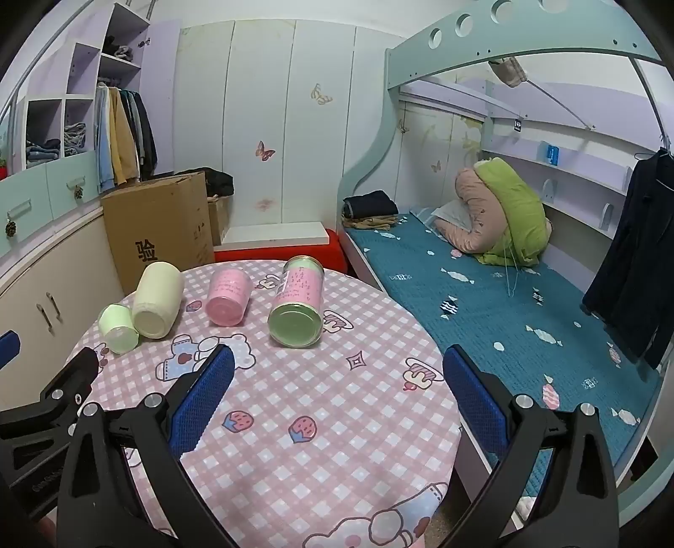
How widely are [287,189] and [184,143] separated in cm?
78.9

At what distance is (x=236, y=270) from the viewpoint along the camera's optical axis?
0.38 m

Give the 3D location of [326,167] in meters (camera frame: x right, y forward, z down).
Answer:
(-0.069, 1.624, -0.710)

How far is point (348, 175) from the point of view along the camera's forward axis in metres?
1.66

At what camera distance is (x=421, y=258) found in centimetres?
127.0

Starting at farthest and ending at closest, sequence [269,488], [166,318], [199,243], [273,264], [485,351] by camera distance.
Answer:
[199,243], [485,351], [273,264], [166,318], [269,488]

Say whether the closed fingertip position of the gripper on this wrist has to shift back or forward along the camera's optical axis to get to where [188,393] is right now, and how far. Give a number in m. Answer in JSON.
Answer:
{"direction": "back", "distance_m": 0.061}

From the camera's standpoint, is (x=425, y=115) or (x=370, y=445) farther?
(x=425, y=115)

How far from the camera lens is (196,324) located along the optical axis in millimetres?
347

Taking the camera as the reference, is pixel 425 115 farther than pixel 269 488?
Yes

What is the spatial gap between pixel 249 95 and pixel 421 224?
145.2 centimetres

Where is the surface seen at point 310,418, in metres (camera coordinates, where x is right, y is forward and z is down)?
(-0.027, 0.235, 0.146)

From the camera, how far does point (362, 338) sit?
1.134 ft

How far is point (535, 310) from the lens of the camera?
881mm

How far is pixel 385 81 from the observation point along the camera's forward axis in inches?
54.03

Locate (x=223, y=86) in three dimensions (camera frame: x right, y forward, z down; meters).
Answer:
(-0.712, 1.202, -1.176)

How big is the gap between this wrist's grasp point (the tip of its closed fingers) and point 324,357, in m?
0.20

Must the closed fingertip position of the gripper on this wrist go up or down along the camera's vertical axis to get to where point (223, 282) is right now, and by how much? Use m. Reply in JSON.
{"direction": "up", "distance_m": 0.026}

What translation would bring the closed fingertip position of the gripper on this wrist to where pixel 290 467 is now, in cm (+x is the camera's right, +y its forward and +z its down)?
(-4.3, 5.5, 13.7)

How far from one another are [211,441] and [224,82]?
1787 millimetres

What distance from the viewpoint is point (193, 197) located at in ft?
3.22

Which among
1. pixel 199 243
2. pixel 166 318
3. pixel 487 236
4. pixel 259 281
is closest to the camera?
pixel 166 318

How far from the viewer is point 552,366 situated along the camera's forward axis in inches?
23.44

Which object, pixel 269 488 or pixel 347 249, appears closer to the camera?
pixel 269 488

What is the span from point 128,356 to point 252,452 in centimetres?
23.2

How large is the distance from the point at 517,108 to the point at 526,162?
44.4cm

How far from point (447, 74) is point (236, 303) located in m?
2.08
